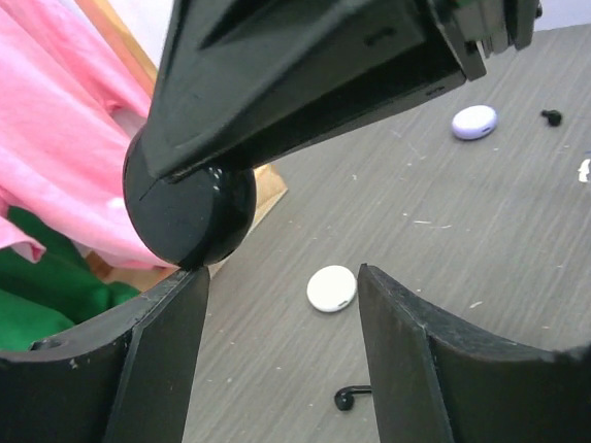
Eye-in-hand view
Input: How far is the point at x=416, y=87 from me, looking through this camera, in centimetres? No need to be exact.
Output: ~10 cm
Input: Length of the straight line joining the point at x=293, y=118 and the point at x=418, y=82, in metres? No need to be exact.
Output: ~0.03 m
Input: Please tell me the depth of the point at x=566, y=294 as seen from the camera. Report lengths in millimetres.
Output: ~302 mm
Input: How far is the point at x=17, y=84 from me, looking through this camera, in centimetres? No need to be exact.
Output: ~42 cm
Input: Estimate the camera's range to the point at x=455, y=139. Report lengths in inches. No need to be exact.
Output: ~19 in
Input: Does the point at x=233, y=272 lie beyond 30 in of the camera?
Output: no
